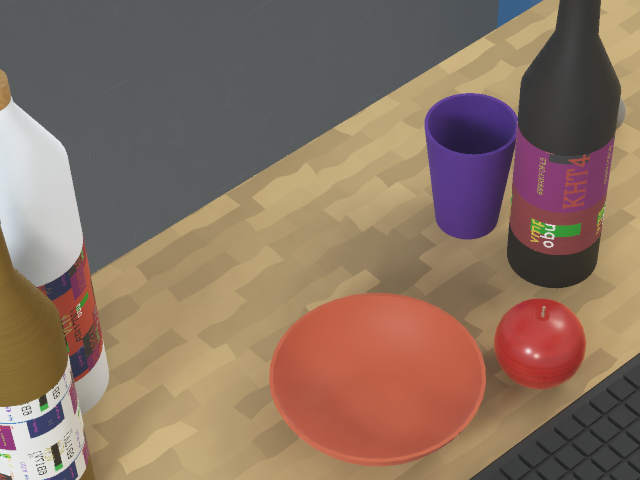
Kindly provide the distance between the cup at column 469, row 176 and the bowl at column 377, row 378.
roughly 0.18 m
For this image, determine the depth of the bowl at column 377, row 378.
roughly 1.27 m
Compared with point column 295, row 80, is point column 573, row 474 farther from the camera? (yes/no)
no
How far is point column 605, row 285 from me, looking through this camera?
roughly 1.34 m
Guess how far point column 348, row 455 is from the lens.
roughly 1.17 m
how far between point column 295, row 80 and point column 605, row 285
roughly 1.56 m
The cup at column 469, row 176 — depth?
roughly 1.31 m
